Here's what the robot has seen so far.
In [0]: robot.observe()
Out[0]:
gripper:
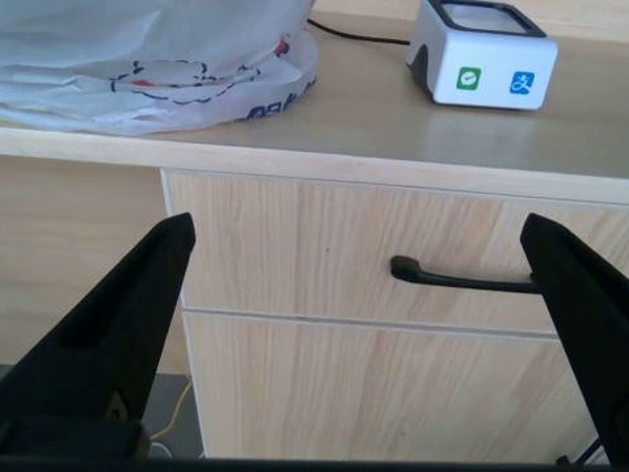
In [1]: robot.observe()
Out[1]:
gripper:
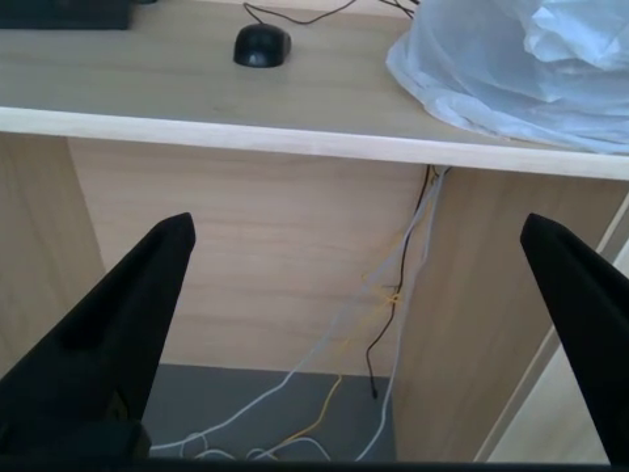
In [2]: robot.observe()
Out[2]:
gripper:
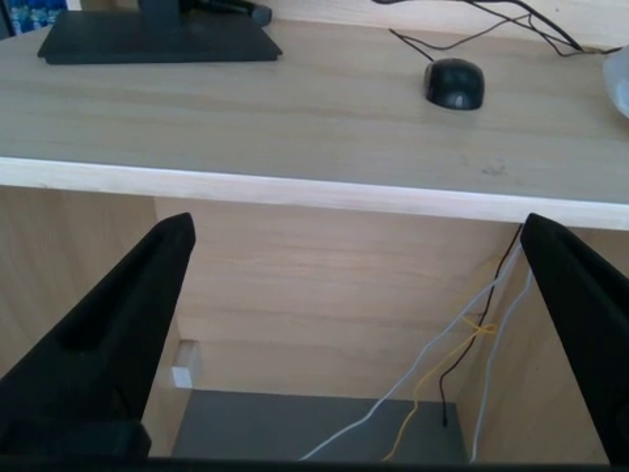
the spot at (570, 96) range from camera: 0.417 m
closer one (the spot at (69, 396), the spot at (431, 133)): the spot at (69, 396)
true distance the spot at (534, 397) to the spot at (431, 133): 0.660 m
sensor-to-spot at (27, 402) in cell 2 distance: 0.068 m
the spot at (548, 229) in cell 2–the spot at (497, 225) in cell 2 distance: 0.736 m
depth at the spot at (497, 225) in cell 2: 0.798 m
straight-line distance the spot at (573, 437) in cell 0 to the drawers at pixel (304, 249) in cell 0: 0.402 m
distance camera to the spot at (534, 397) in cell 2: 0.759 m
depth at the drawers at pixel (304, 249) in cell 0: 0.317 m
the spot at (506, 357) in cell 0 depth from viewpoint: 0.388 m
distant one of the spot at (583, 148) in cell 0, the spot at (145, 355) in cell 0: the spot at (583, 148) in cell 0
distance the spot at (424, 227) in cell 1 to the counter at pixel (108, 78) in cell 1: 0.639 m
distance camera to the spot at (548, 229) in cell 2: 0.119 m
